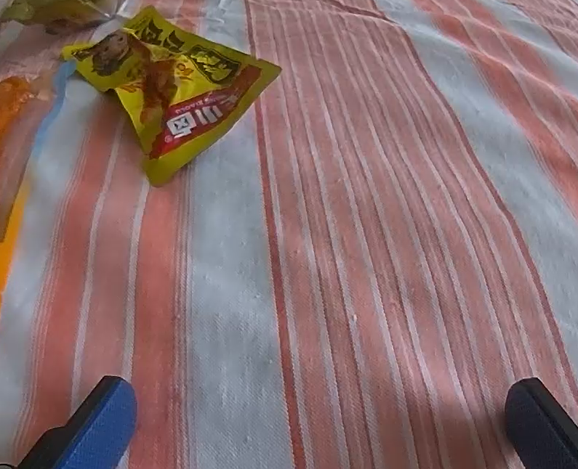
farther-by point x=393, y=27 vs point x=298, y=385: 122 mm
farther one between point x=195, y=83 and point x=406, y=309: Point x=195, y=83
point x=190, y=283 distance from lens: 138 mm
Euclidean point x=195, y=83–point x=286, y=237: 88 mm
